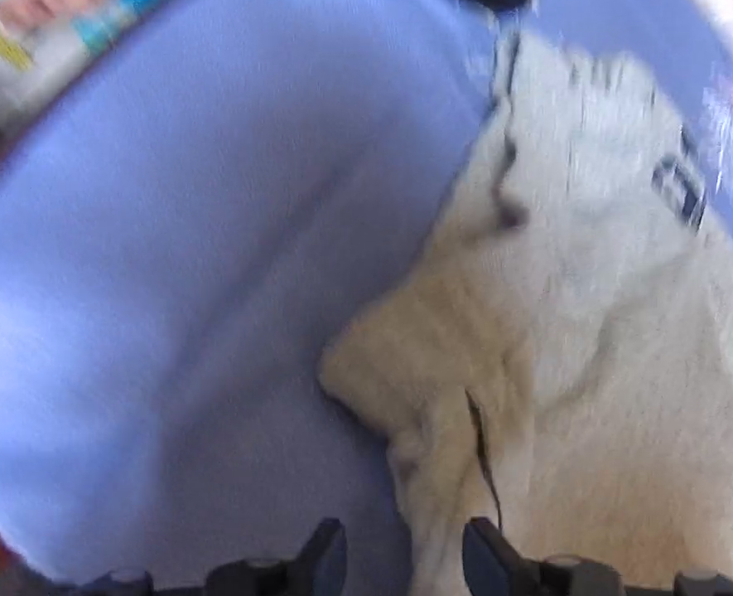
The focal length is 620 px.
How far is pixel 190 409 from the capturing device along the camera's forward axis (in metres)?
0.18

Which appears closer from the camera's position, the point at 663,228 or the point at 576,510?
the point at 576,510

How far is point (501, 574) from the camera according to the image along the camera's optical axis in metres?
0.10

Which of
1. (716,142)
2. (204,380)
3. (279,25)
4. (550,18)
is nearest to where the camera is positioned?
(204,380)

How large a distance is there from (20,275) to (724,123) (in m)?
0.72

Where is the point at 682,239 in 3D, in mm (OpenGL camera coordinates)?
(225, 48, -401)

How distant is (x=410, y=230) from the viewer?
26.1cm

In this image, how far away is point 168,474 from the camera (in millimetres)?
172

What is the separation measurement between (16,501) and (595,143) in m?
0.37

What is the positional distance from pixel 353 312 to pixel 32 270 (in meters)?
0.12

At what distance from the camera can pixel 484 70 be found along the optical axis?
1.122ft

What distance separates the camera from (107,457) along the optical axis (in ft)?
0.53

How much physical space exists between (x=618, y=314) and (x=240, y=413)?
22.9cm

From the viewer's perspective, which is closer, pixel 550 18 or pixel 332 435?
pixel 332 435

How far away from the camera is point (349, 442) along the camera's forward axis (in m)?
0.21

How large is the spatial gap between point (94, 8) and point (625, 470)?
31.6 cm

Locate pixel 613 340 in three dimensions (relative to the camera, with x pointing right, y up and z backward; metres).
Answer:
(0.133, -0.021, -0.313)

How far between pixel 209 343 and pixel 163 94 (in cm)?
9.5

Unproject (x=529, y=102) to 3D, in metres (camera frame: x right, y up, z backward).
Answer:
(0.098, 0.123, -0.358)

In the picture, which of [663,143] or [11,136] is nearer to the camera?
[11,136]

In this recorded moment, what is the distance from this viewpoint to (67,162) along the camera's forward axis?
180 millimetres

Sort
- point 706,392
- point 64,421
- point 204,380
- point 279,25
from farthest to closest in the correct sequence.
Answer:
point 706,392
point 279,25
point 204,380
point 64,421

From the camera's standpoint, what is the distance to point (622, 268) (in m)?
0.34
